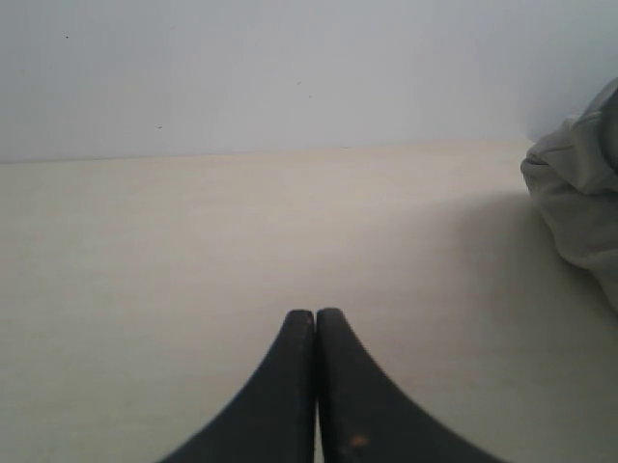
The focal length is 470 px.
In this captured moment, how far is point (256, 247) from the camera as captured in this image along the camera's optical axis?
0.482 meters

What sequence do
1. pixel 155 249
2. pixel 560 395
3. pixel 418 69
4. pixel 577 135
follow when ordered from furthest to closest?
pixel 418 69 → pixel 155 249 → pixel 577 135 → pixel 560 395

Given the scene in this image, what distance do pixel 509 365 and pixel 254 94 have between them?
1.521ft

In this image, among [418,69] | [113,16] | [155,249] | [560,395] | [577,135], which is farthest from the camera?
[418,69]

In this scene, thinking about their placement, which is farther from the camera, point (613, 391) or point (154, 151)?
point (154, 151)

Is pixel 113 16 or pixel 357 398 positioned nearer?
pixel 357 398

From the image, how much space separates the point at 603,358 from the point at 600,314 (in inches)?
2.05

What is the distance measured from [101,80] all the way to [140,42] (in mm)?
74

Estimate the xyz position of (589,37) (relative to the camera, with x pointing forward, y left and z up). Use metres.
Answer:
(0.657, -0.386, 0.240)

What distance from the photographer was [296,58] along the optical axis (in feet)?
2.081

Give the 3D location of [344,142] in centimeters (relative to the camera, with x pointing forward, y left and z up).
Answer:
(70.5, -5.4, 10.4)

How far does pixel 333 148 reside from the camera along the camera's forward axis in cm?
70.5

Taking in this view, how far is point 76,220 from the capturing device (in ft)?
1.719

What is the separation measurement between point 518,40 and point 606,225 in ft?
1.133

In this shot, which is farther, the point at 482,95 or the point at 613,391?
the point at 482,95

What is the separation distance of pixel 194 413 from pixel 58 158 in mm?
498

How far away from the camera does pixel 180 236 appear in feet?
1.630

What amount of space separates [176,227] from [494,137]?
0.492 m

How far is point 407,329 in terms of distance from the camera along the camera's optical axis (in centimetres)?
38.4

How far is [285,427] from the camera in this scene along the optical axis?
0.069m

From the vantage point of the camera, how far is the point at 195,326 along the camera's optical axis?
1.266ft

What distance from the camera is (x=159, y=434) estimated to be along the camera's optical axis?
0.998ft

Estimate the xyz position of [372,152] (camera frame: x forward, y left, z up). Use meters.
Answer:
(0.690, -0.094, 0.087)
